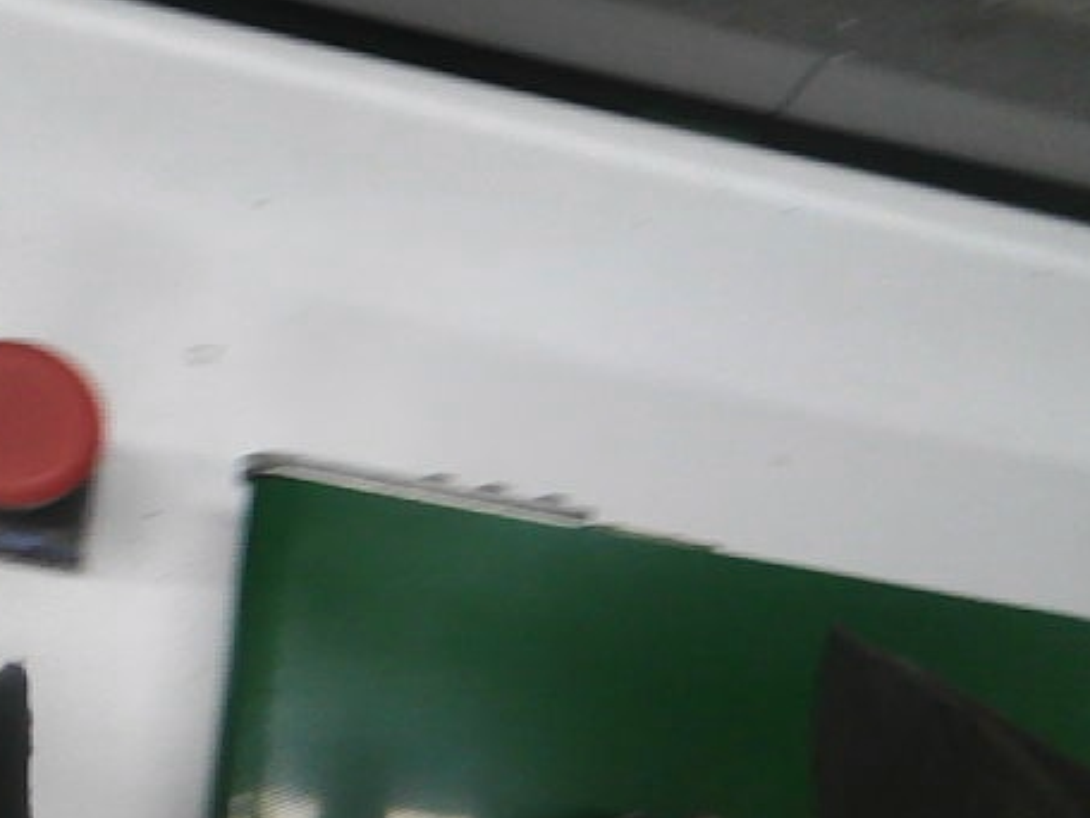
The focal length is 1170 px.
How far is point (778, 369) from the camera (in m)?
0.378
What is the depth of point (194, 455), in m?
0.326
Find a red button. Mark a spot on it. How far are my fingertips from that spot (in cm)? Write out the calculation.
Where the fingertips would meet: at (421, 803), depth ≈ 11.6 cm
Red button: at (10, 419), depth ≈ 25.0 cm
Ahead = object depth - fingertip depth = 25.0 - 11.6 = 13.4 cm
Right of the fingertips ≈ -8.7 cm
Down from the fingertips ≈ -4.3 cm
Straight-line distance = √(ahead² + right² + down²) = √(13.4² + (-8.7)² + (-4.3)²) = 16.5 cm
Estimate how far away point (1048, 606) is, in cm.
37.2
